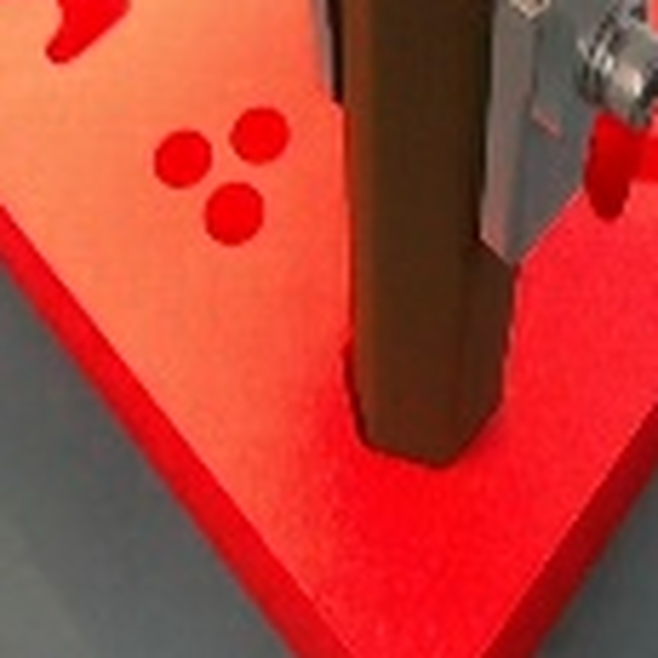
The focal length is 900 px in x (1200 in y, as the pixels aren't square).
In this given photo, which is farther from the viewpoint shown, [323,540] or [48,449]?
[48,449]

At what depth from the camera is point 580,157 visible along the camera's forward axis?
0.450 feet

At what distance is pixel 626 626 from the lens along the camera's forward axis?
21.7cm

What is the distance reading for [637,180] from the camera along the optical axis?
22.0cm

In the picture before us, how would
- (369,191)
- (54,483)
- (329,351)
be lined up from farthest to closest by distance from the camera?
(54,483), (329,351), (369,191)

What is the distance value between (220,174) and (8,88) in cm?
6.4

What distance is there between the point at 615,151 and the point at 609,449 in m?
0.08

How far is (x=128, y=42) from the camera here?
248 millimetres

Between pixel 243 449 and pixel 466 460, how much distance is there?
4.7 cm

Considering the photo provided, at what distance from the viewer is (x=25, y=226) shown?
222 mm

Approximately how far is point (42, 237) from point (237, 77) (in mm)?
59

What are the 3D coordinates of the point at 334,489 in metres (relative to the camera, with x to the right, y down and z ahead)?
(0.001, 0.025, 0.185)

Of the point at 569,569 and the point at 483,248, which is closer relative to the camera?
the point at 483,248

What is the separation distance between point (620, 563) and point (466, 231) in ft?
0.36

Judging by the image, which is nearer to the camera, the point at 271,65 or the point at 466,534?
the point at 466,534

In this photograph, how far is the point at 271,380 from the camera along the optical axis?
0.646 feet

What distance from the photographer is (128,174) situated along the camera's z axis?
0.23m

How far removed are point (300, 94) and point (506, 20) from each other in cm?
12.3

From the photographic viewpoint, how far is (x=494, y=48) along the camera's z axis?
0.12 meters

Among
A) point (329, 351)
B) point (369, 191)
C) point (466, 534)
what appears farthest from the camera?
point (329, 351)

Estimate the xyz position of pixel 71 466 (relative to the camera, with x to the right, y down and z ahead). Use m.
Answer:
(-0.070, 0.028, 0.249)

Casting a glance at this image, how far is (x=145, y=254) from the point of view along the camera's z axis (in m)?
0.21

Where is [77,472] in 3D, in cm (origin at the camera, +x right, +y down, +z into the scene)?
(-6.8, 2.9, 24.8)
